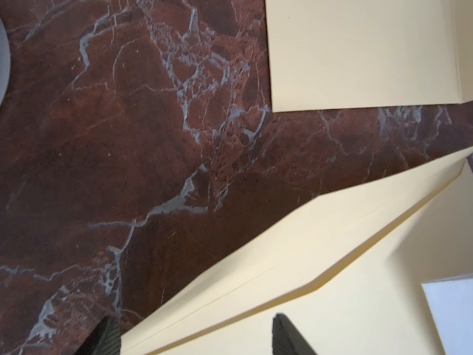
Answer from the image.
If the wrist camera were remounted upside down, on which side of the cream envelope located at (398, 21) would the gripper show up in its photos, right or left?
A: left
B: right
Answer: B
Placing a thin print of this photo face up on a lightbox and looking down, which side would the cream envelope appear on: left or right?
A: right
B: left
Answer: A
